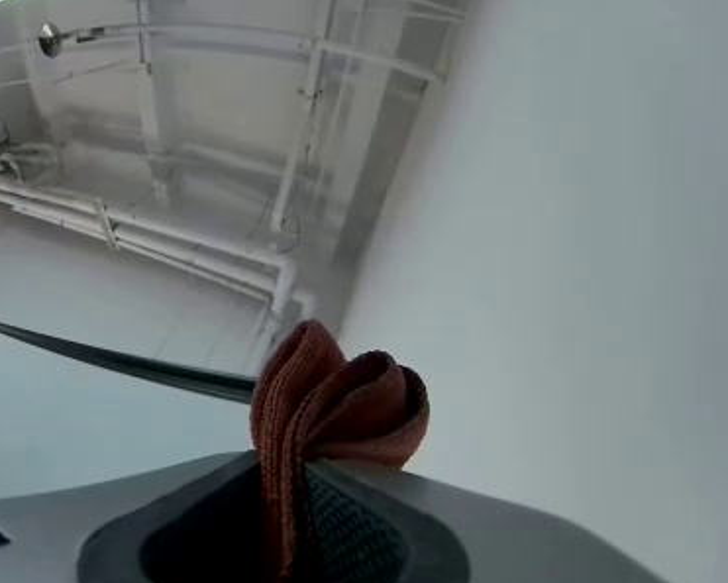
The scene depth at the cloth at pixel (324, 409) is 105 mm.
For the point at (20, 409) versus the point at (348, 301), closer to the camera is the point at (20, 409).
The estimated depth of the point at (136, 411) from the camera is 188 mm.
Between the point at (293, 67) and the point at (169, 187), the nearer to the camera turns out to be the point at (293, 67).
From the point at (136, 411) to the cloth at pixel (324, 409) it is 200 mm.
The distance from the camera to the point at (104, 179) comes out to 2012 mm.
